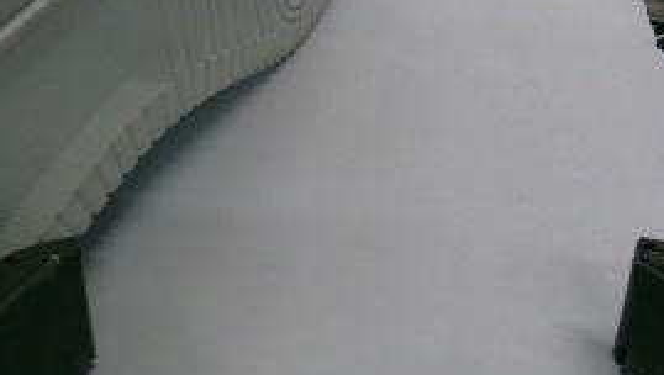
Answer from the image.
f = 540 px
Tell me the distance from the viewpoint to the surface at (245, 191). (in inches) 4.9 inches
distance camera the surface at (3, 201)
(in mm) 80 millimeters
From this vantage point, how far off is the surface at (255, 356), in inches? 3.7 inches
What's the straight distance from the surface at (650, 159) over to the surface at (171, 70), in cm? 11.6 centimeters
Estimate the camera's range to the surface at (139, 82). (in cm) 10.4 centimeters
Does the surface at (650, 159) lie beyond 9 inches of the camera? No
